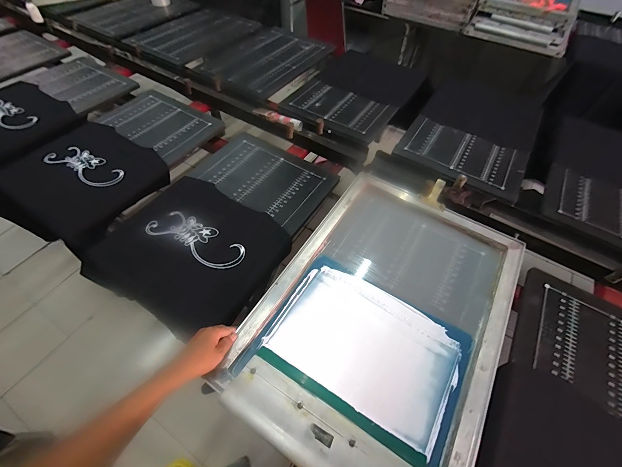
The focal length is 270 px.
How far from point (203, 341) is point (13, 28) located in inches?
76.81

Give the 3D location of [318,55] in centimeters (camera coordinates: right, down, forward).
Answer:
(3.2, -81.7, 124.8)

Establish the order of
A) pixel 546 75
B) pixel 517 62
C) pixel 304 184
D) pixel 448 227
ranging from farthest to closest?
pixel 517 62 → pixel 546 75 → pixel 304 184 → pixel 448 227

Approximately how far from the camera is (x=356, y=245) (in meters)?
0.700

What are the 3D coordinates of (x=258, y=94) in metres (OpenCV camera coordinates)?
(-0.204, -0.544, 1.064)

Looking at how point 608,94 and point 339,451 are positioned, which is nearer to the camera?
point 339,451

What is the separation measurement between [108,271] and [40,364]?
0.982 m

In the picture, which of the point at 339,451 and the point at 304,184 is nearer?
the point at 339,451

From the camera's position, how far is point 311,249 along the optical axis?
2.198 feet

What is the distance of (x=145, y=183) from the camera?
808mm

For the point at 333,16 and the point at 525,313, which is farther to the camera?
the point at 333,16

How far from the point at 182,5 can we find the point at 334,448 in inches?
82.79

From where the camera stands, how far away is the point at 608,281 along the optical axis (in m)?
0.648

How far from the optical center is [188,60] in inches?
50.32

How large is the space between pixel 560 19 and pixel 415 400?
167.3 cm

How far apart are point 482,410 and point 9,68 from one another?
6.221 feet

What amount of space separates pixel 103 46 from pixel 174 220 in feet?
3.217

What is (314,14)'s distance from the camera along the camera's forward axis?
72.64 inches

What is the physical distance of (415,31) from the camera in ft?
5.929

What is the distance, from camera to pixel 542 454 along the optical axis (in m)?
0.508

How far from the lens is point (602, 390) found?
1.738ft

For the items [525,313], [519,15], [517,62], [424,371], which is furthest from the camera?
[517,62]

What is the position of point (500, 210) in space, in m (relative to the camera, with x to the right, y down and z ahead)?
(0.529, -0.065, 0.758)
